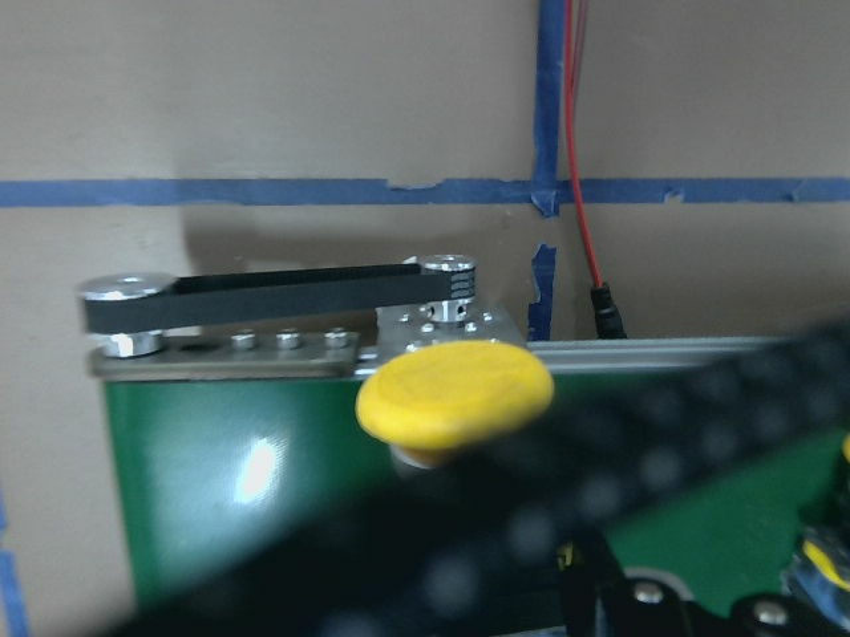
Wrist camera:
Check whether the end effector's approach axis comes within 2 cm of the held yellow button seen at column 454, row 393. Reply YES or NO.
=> NO
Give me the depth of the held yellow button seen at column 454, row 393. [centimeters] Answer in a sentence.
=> It's roughly 15.8 cm from the lens.
